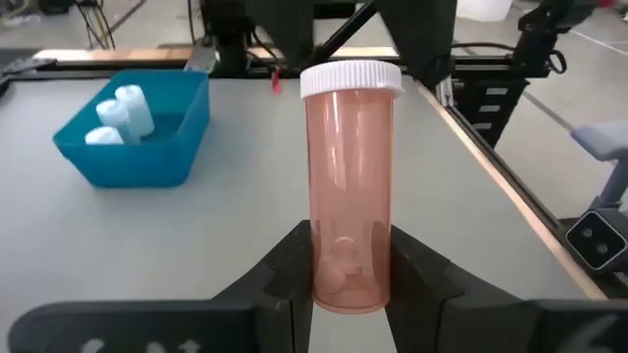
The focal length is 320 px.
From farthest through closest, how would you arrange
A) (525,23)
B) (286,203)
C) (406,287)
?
(525,23)
(286,203)
(406,287)

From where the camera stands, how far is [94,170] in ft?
1.105

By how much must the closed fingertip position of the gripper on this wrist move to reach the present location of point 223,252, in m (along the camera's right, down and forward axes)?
(-0.099, 0.050, 0.191)

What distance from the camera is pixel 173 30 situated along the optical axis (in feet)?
9.814

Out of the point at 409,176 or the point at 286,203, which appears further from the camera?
the point at 409,176

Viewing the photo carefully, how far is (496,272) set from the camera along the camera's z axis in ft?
0.966

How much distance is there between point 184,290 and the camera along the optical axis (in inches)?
10.61

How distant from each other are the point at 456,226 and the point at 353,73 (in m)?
0.303

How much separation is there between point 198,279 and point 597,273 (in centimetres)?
35.9

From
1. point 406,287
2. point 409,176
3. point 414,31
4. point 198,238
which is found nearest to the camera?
point 406,287

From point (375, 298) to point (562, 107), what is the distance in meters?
2.898

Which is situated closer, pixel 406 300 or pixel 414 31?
pixel 406 300

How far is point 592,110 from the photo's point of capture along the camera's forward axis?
7.508ft

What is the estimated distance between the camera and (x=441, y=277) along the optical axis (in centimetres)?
6.7

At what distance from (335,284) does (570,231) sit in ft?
1.079

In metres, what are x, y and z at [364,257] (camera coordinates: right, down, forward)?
(0.013, 0.021, 0.084)

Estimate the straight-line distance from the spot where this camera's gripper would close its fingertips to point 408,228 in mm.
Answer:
240

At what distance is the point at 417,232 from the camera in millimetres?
328

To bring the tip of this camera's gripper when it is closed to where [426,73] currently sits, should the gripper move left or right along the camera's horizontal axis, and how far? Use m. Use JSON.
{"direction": "right", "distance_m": 0.023}

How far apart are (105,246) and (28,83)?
426mm

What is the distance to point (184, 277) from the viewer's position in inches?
10.98

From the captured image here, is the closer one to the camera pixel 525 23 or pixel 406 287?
pixel 406 287

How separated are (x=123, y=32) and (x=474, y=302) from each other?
12.041ft

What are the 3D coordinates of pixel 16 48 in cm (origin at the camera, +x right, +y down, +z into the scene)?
(-249.5, -108.7, 261.5)

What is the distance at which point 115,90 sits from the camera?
41.7cm

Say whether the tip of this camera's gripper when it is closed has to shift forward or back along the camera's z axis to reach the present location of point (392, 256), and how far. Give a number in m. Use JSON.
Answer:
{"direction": "back", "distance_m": 0.025}

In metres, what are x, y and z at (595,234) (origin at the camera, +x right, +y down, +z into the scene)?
(0.251, 0.050, 0.284)
